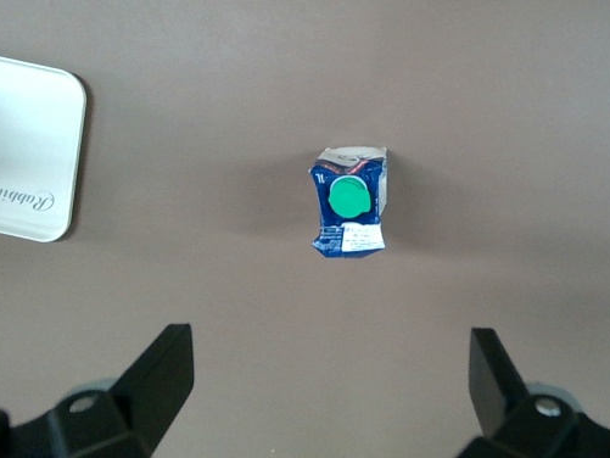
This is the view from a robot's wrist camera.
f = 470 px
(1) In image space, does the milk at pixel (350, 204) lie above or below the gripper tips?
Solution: Above.
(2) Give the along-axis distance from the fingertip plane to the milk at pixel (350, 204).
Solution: Approximately 22.1 cm.
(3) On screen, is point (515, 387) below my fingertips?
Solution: Yes.
